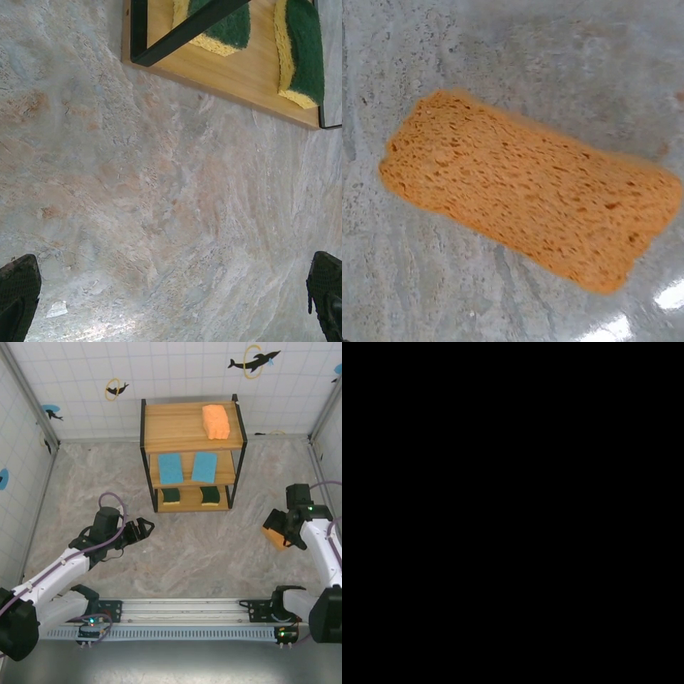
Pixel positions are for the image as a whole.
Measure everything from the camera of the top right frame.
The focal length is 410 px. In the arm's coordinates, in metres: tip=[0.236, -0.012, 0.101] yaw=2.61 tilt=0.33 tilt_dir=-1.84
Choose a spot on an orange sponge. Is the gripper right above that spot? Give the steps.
Orange sponge: pixel (529, 187)
Spot straight below the gripper: (553, 259)
Error right in the image ~ -0.010 m
Error up in the image ~ 0.028 m
Image right, in the arm's axes = (cos(yaw), sin(yaw)) = (cos(2.61), sin(2.61)) = (-0.862, 0.507)
Image up, in the arm's axes = (-sin(yaw), cos(yaw)) = (-0.507, -0.862)
Move = error right * image right + error up * image up = -0.010 * (-0.862, 0.507) + 0.028 * (-0.507, -0.862) = (-0.006, -0.029) m
Target = tip + move = (0.236, -0.012) + (-0.006, -0.029) = (0.230, -0.041) m
Distance to move = sqrt((-0.006)**2 + (-0.029)**2) = 0.030 m
Lined up (within 0.02 m)? 0.030 >= 0.02, so no
